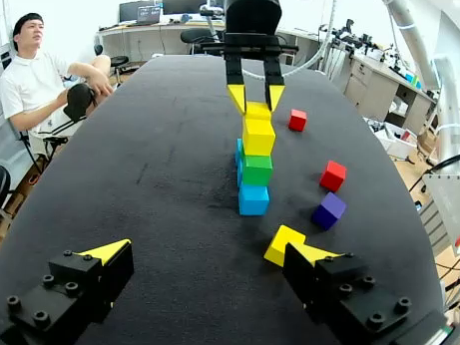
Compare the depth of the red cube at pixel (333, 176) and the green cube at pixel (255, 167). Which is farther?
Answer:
red cube
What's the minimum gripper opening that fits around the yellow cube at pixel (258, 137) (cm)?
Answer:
3.5
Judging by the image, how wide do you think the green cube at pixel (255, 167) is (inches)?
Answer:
1.3
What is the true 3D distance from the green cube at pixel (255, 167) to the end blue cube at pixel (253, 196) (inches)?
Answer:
1.4
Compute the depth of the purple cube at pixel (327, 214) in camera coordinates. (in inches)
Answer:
8.7
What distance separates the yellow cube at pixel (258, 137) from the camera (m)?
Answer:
0.219
